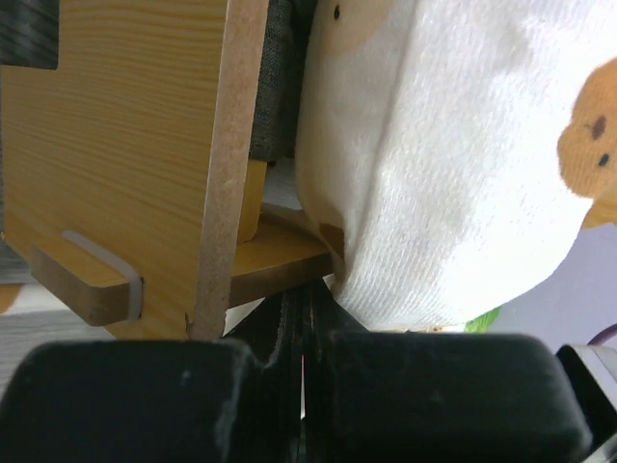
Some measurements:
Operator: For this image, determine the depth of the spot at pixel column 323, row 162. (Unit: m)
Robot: Around 0.099 m
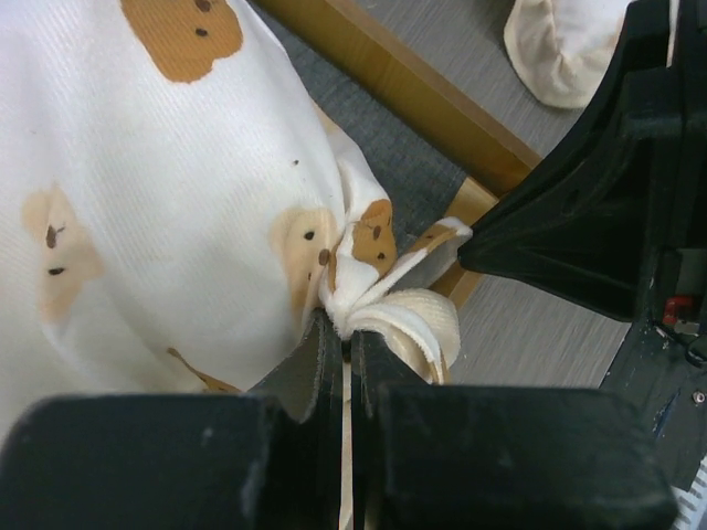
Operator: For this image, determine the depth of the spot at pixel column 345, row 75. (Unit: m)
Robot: Around 0.239 m
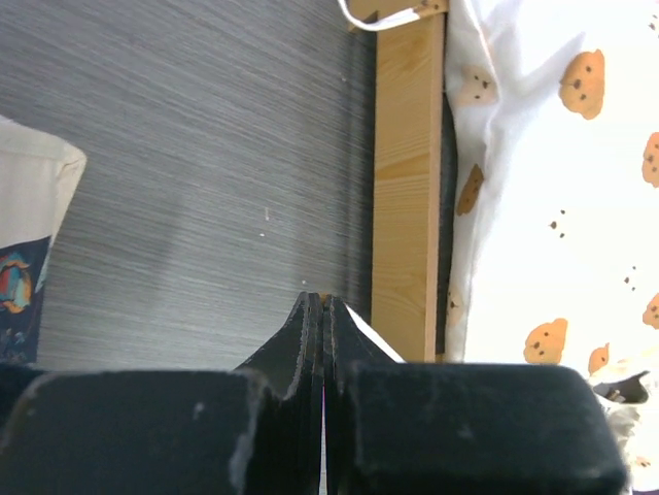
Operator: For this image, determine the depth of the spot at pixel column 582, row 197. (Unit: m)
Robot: Around 0.255 m
